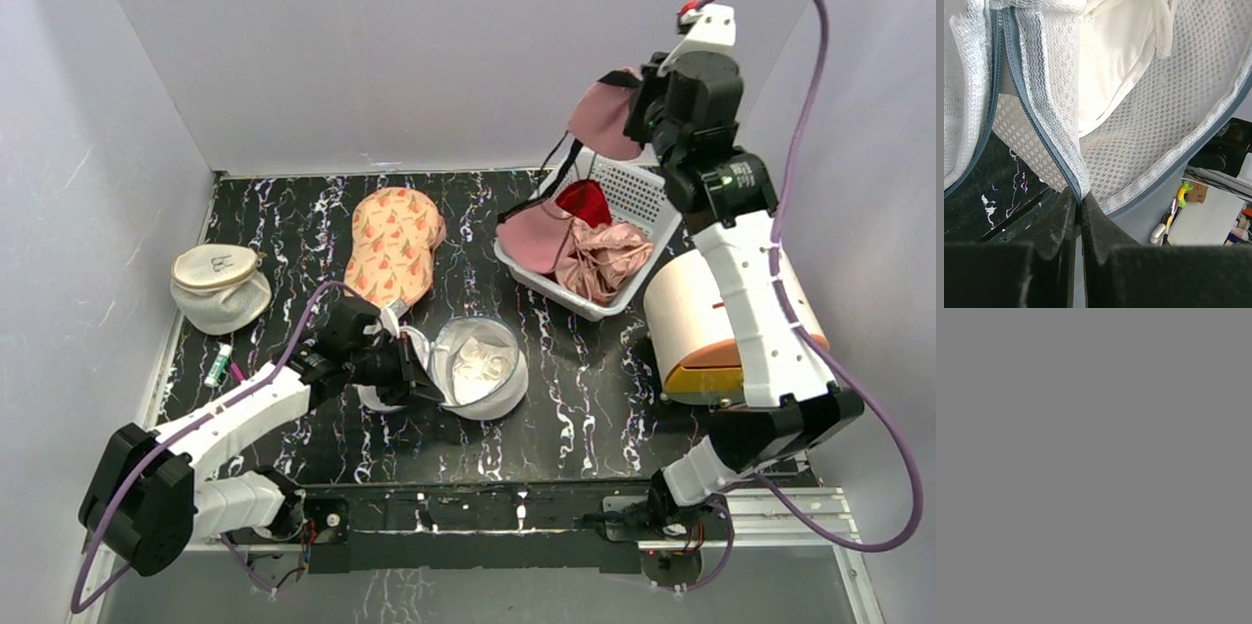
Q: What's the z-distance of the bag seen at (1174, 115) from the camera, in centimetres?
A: 19.4cm
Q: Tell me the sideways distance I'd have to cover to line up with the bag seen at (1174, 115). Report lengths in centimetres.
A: 6.6cm right
